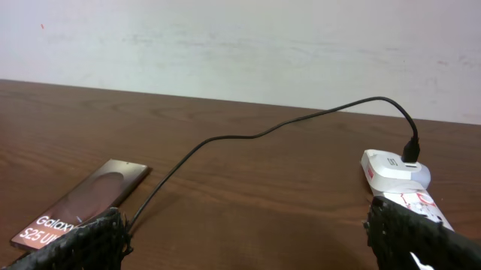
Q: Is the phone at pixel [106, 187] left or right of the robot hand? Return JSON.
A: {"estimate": "left"}
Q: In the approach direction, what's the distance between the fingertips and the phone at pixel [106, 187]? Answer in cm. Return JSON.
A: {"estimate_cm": 19.8}
